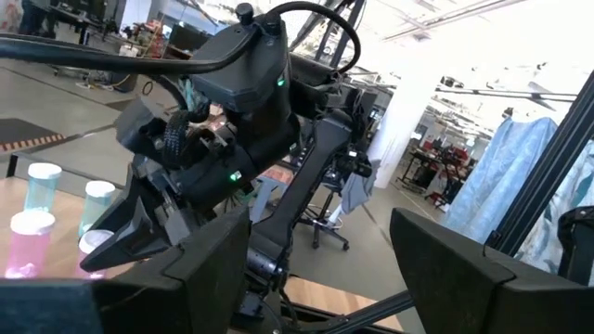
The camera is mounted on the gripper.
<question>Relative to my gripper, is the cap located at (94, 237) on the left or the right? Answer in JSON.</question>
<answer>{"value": "left"}</answer>
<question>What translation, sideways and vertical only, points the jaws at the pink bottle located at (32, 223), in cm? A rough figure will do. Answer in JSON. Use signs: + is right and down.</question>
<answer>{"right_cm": -23, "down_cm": 7}</answer>
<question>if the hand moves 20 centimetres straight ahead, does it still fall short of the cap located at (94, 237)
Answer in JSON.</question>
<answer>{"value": false}</answer>
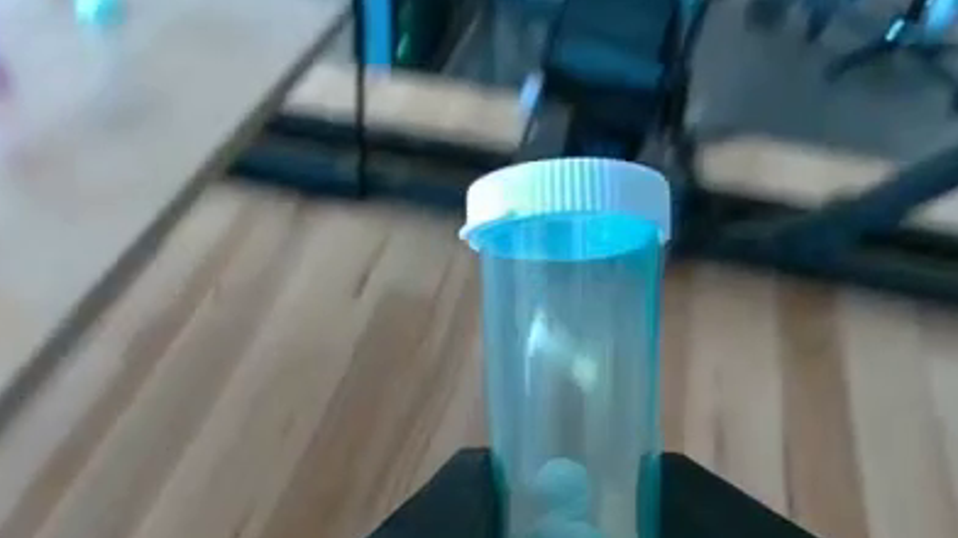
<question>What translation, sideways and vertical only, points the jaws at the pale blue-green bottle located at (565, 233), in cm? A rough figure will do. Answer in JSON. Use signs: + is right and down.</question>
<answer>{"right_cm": 0, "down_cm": -4}</answer>
